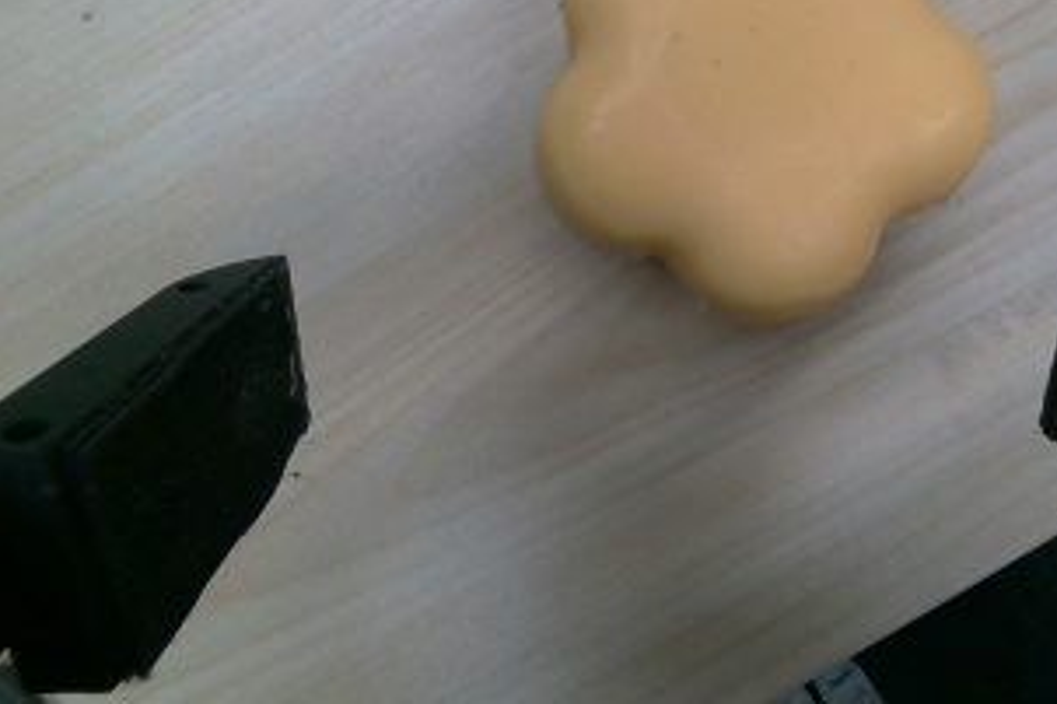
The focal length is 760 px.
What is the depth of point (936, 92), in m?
0.102
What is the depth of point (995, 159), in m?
0.135
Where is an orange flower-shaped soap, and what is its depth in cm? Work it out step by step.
Position in the image: (764, 82)
Edges: (551, 92), (992, 92)
Size in pixels = 992 - 551 = 441 px
Actual size: about 6.1 cm
Distance = focal length * actual size / size in pixels = 760 * 6.1 / 441 = 10.5 cm
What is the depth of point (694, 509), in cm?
13.7
